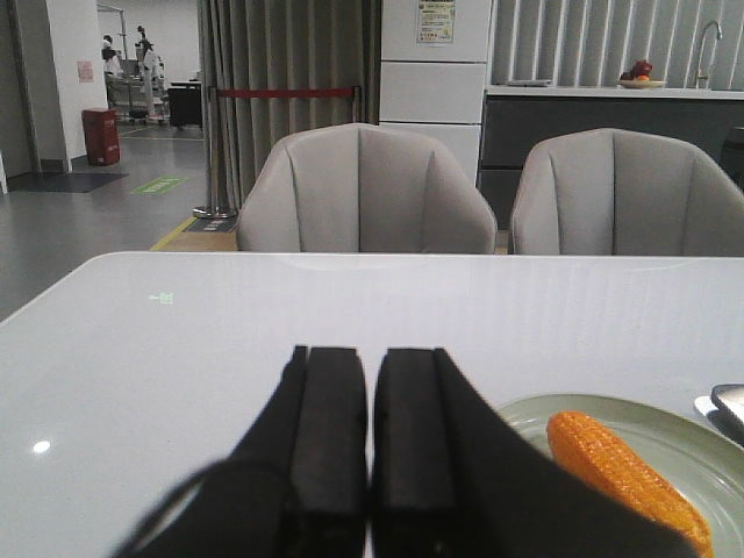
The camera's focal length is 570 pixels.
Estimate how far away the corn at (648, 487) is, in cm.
33.8
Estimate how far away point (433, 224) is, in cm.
112.8
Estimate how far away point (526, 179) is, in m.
1.15
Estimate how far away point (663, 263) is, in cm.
87.2
